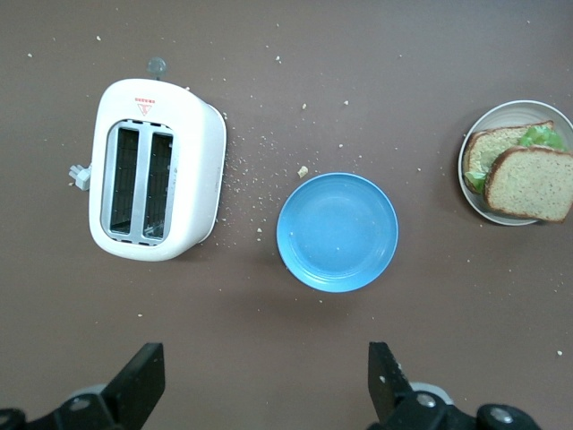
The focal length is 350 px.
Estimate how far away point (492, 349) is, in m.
0.617
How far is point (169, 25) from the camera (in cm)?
54.5
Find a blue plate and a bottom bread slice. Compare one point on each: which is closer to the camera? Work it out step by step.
Blue plate: pixel (337, 228), depth ≈ 58.3 cm
Bottom bread slice: pixel (530, 179), depth ≈ 51.9 cm
Compare the depths: 51.9 < 58.3
Closer: bottom bread slice
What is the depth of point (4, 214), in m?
0.585
